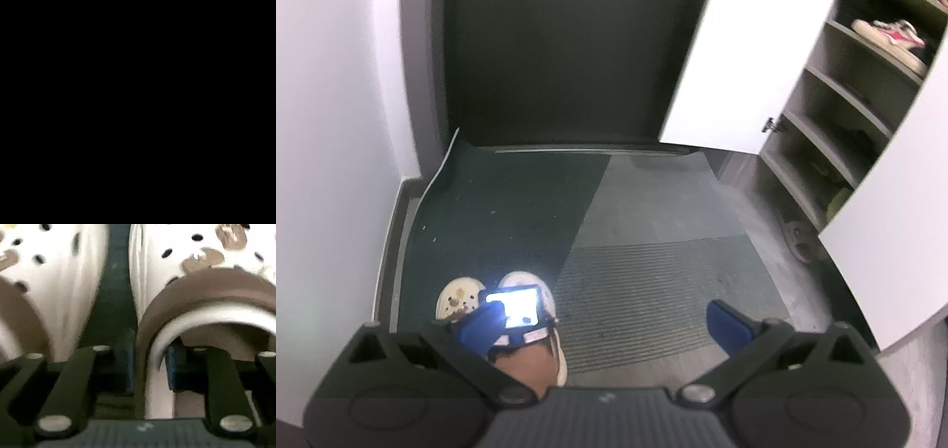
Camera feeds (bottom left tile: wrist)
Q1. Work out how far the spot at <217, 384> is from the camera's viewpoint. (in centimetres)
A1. 7.8 cm

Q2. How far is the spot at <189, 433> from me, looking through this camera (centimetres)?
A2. 6.2 cm

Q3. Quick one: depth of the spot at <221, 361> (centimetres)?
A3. 9.0 cm

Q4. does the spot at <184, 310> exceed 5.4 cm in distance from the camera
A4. yep

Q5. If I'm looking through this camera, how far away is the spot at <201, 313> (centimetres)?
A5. 10.7 cm

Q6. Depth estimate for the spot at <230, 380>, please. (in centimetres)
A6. 7.9 cm

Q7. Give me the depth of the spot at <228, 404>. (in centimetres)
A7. 7.0 cm

